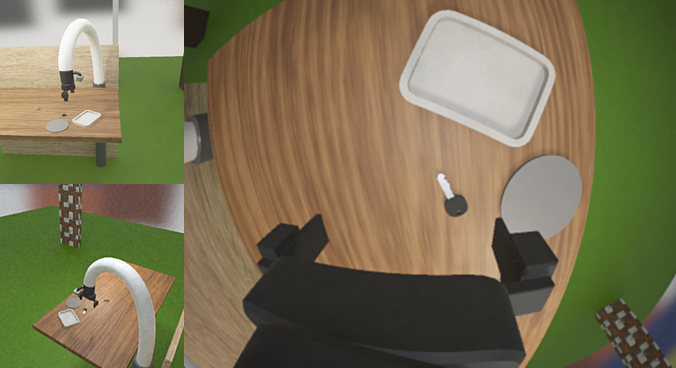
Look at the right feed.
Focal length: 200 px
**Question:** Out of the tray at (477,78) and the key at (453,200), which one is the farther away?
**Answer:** the key

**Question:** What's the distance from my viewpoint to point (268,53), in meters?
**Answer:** 0.147m

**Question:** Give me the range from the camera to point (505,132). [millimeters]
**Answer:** 169mm

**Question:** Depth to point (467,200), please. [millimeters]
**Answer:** 196mm

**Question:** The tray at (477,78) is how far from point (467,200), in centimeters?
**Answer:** 11.6cm

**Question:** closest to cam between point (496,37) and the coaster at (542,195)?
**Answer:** point (496,37)

